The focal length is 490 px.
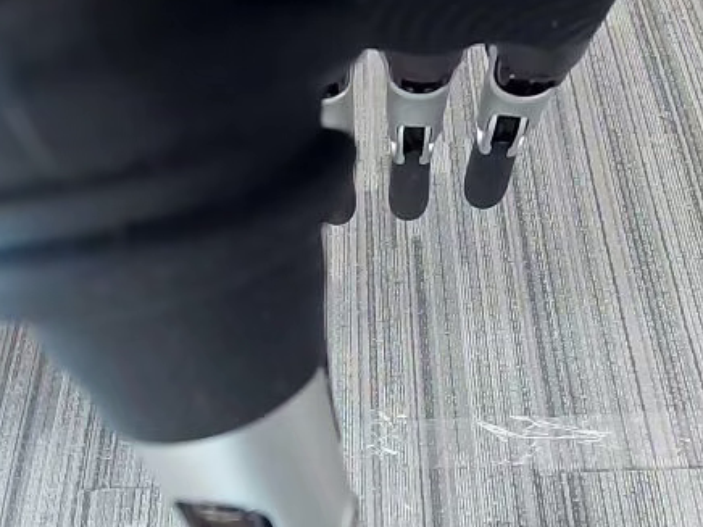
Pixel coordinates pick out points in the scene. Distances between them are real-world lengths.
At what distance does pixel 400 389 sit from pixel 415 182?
473 mm

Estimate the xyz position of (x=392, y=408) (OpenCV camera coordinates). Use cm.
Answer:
(5.2, 18.6, 60.9)

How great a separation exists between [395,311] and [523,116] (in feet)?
1.732

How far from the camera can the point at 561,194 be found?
2.140 feet

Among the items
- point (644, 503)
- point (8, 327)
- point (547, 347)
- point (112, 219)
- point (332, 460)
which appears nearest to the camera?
point (112, 219)

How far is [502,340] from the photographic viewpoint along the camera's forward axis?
599 mm

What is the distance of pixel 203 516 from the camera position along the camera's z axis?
0.199 feet

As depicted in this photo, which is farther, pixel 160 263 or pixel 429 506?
pixel 429 506

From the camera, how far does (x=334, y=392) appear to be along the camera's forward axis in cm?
64.2

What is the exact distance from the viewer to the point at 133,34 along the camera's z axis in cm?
4.1

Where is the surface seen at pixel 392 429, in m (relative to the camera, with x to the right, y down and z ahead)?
(0.051, 0.210, 0.599)

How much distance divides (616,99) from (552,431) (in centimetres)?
45.8

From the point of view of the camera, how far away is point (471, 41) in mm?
84

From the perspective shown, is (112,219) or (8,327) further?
(8,327)

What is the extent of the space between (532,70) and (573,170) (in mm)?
595

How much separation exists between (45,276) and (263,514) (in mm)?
38

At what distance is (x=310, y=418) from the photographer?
62 millimetres

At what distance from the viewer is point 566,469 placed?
524mm

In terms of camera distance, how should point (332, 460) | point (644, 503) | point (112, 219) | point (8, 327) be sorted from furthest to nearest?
point (8, 327)
point (644, 503)
point (332, 460)
point (112, 219)

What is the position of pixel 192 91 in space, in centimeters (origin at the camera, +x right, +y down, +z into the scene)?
(-1.4, -1.5, 4.4)

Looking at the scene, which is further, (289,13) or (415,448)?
(415,448)

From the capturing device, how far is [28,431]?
2.608 ft

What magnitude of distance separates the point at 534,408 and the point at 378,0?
0.571 m
